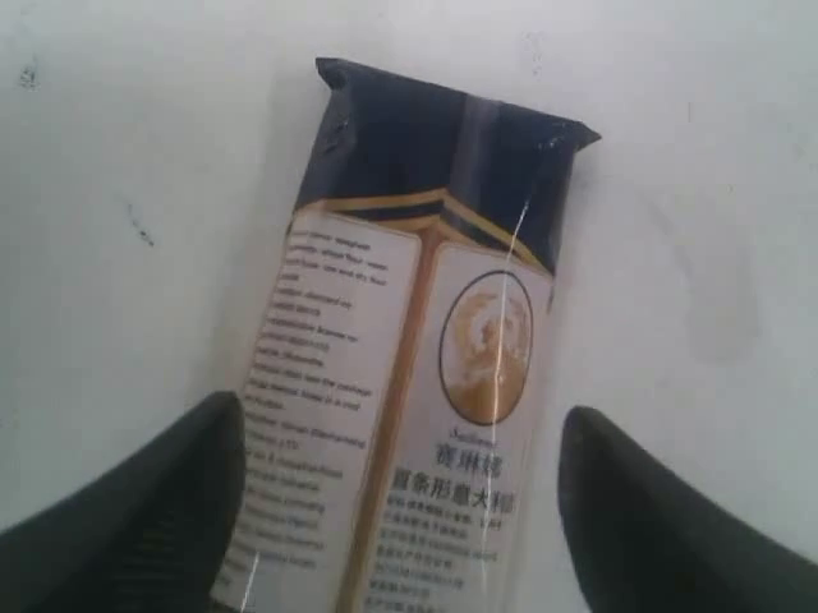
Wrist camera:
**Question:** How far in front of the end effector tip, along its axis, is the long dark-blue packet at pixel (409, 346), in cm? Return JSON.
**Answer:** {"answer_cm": 6.8}

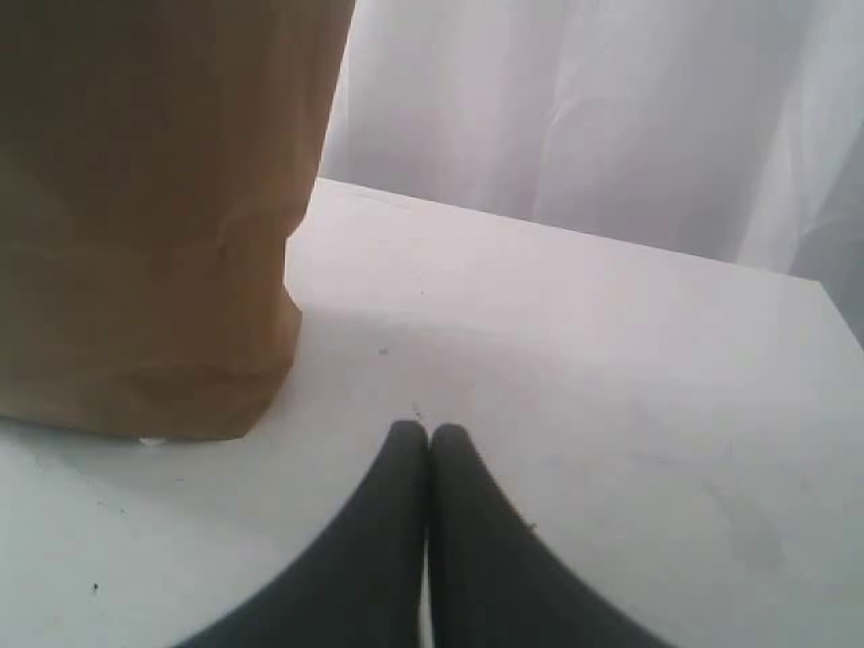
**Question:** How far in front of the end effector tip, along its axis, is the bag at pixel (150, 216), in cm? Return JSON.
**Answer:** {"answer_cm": 18.2}

